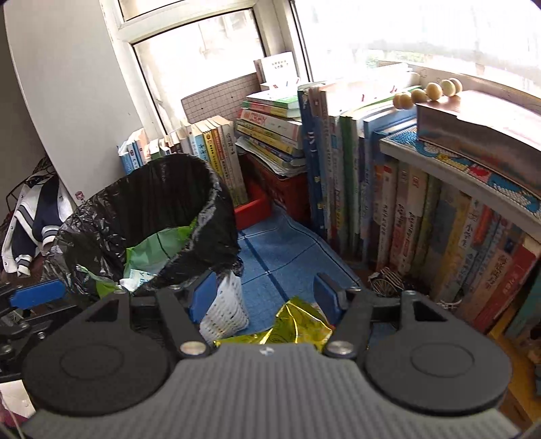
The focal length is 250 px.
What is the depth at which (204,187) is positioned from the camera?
33.0 cm

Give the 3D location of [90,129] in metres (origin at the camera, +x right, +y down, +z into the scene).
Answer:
(-0.485, -0.233, 0.536)

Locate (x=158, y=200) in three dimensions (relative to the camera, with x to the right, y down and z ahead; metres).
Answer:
(-0.174, -0.023, 0.375)

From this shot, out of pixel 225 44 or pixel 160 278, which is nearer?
pixel 160 278

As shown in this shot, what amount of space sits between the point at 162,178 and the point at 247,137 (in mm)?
256

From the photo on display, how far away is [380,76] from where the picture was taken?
0.306 meters

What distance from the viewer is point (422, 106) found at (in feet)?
0.667

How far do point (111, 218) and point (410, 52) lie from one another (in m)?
0.664

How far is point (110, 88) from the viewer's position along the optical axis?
50.8 cm

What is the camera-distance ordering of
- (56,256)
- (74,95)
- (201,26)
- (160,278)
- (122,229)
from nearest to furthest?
(160,278) → (56,256) → (122,229) → (74,95) → (201,26)

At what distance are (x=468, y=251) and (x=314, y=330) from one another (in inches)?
8.65

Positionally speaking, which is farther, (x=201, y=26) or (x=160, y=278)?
(x=201, y=26)

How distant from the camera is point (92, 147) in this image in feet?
1.845

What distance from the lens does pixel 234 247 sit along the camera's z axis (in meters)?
0.251

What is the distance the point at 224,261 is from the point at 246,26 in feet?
2.342

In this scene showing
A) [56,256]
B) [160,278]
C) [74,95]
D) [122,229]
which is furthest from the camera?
[74,95]

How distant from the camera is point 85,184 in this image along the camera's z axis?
1.971 feet

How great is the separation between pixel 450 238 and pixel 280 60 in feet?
2.080

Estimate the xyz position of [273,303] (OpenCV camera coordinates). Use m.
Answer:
(0.009, 0.146, 0.396)

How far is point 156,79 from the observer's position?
0.586m

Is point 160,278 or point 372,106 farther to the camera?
point 372,106

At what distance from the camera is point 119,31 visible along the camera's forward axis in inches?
17.57

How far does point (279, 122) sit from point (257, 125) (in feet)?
0.345
